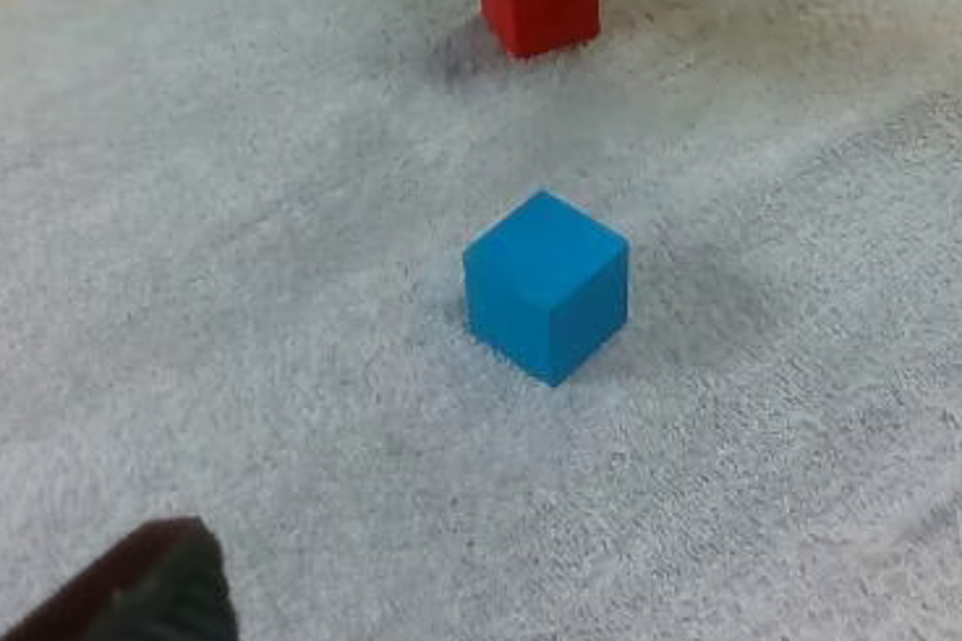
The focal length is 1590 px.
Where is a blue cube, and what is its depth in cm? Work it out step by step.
Pixel: (547, 270)
Edge pixels: (501, 353), (589, 220)
Size in the image = sqrt((589 - 501)^2 + (353 - 220)^2) = 159 px
Physical size: about 5.4 cm
Distance = focal length * physical size / size in the image = 1590 * 5.4 / 159 = 54.0 cm
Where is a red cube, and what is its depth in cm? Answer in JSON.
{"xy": [542, 3], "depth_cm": 64.2}
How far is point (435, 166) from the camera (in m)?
0.607
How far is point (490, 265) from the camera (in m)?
0.506
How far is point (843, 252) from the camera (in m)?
0.573
